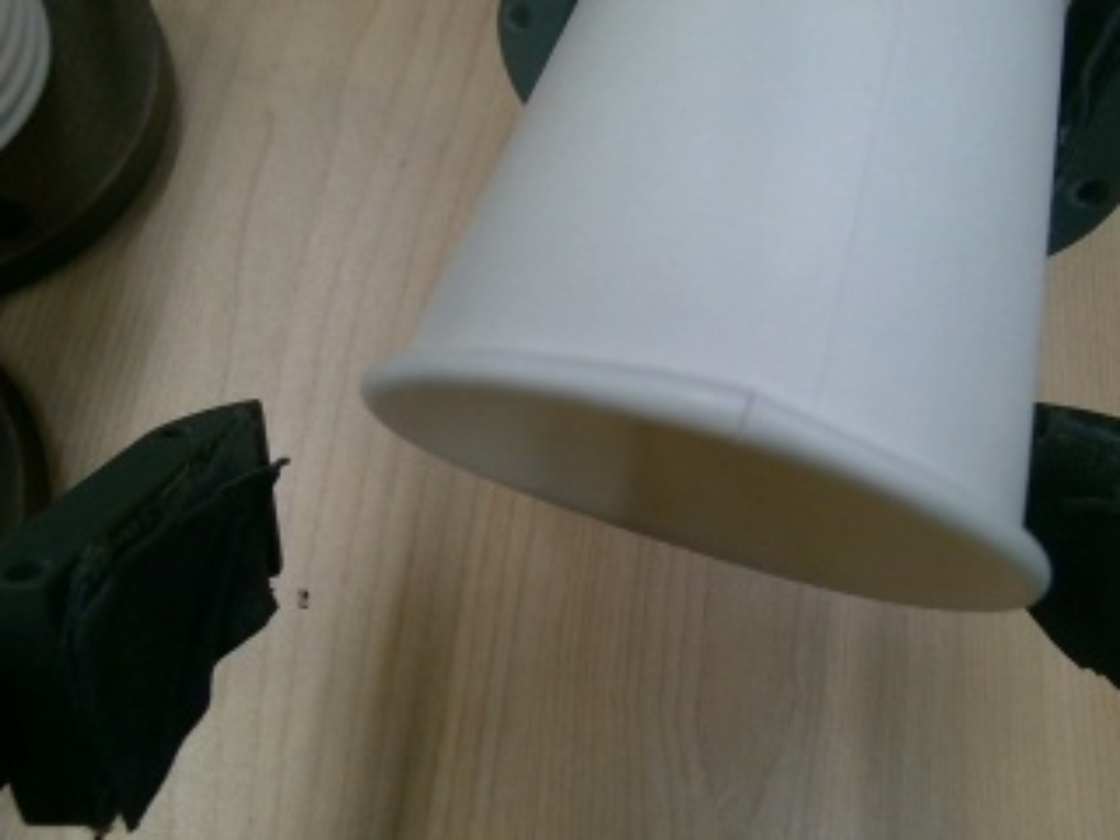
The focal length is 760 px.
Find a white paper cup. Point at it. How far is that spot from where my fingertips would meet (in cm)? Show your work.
Where the fingertips would meet: at (627, 433), depth ≈ 11.2 cm
White paper cup: at (722, 355), depth ≈ 5.4 cm
Forward = object depth − fingertip depth = 5.4 − 11.2 = -5.8 cm
Right of the fingertips ≈ 0.2 cm
Down from the fingertips ≈ -0.7 cm
Distance = √(forward² + right² + down²) = √((-5.8)² + 0.2² + (-0.7)²) = 5.8 cm
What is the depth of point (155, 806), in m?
0.141
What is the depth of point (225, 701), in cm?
14.8
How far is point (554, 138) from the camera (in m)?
0.069
